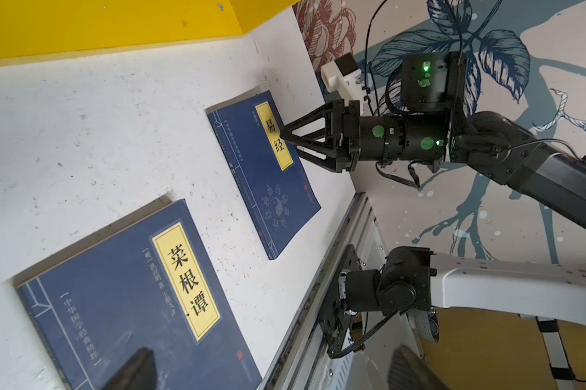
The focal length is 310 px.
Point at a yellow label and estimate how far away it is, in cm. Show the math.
Pixel: (170, 242)
Opposite edges: (166, 230), (209, 329)
Size in pixels = √((209 − 166)² + (329 − 230)²) = 108 px
Real size ≈ 9.1 cm
Distance = focal length × real size ÷ size in pixels = 310 × 9.1 ÷ 108 = 26.1 cm
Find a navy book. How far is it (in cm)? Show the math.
Pixel: (247, 122)
Opposite edges: (238, 102), (295, 233)
Size in pixels = √((295 − 238)² + (233 − 102)²) = 143 px
Real size ≈ 18.3 cm
Distance = focal length × real size ÷ size in pixels = 310 × 18.3 ÷ 143 = 39.7 cm
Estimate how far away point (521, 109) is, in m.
0.582
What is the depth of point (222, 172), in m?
0.355
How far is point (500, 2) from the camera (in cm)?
54.3
